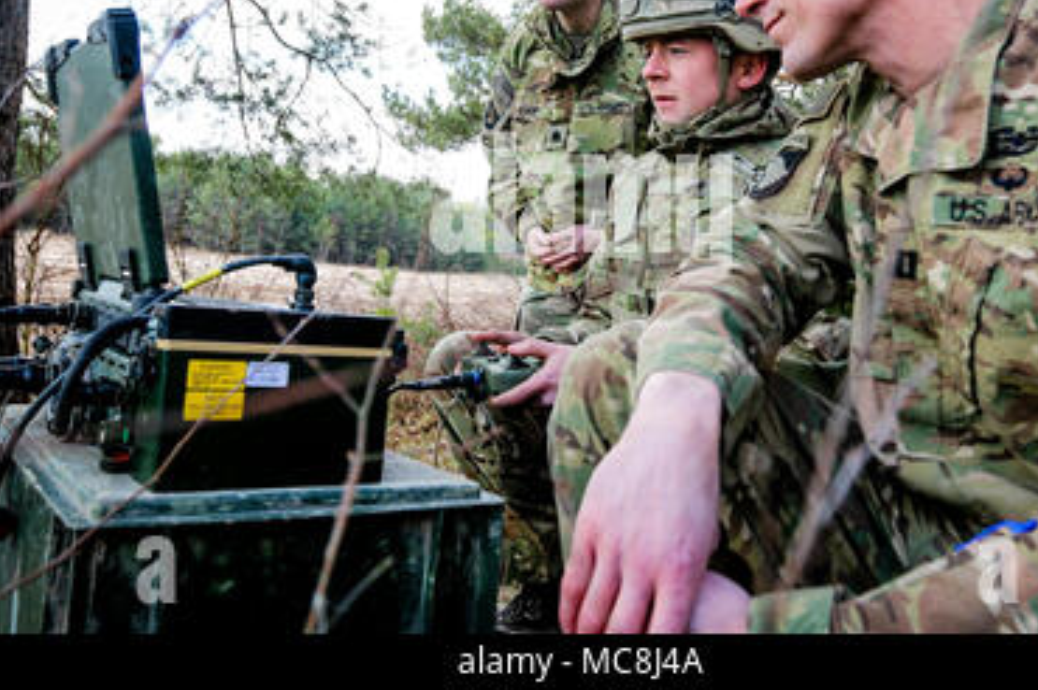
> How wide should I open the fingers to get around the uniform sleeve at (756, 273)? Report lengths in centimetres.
About 15.7 cm.
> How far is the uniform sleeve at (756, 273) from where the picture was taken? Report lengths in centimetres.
The depth is 167.4 cm.
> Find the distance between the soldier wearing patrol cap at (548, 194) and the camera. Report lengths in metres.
I'd estimate 3.054 m.
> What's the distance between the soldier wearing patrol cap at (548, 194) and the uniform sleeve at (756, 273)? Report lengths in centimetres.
Approximately 141.2 cm.
